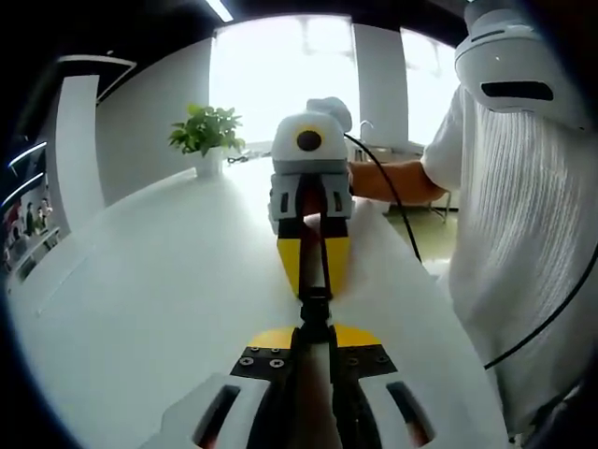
How much is the distance from pixel [316, 173] to the buckle seen at [315, 304]? Roughly is fine. Pixel [316, 173] and the buckle seen at [315, 304] sit about 6 in from each other.
depth from camera for the buckle seen at [315, 304]
Roughly is fine. The buckle seen at [315, 304] is at a depth of 6 in.
Say the depth of pixel [278, 334]. Roughly is fine. Looking through the camera, pixel [278, 334] is about 4 in away.
